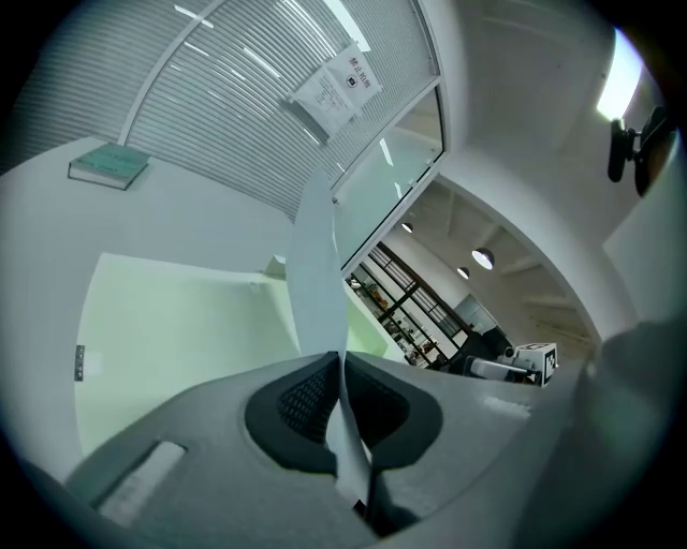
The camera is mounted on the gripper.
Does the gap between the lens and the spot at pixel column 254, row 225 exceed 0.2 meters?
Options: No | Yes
Yes
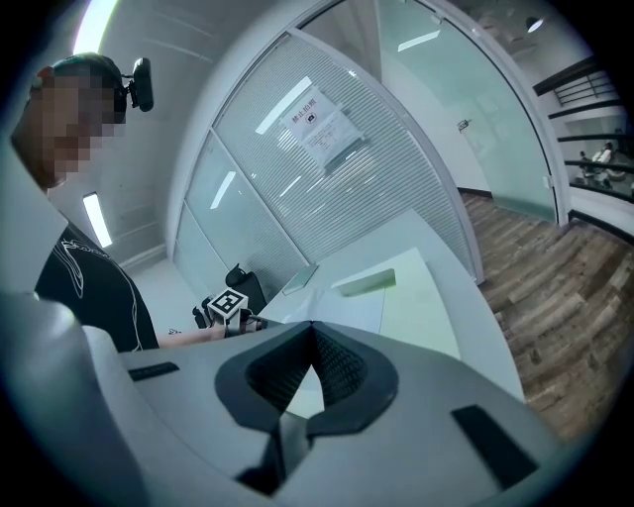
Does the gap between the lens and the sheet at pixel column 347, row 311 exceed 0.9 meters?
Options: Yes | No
No
